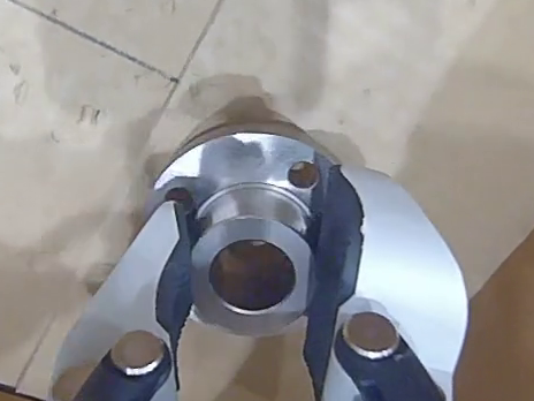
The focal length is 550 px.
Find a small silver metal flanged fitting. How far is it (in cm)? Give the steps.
Pixel: (250, 270)
Edges: (216, 325), (251, 123)
Size in the image = sqrt((251 - 216)^2 + (325 - 123)^2) = 205 px
True size ≈ 4.8 cm
Depth = focal length * true size / size in the image = 550 * 4.8 / 205 = 12.9 cm
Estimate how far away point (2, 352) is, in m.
0.166
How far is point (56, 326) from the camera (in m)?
0.165
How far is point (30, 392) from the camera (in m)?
0.175
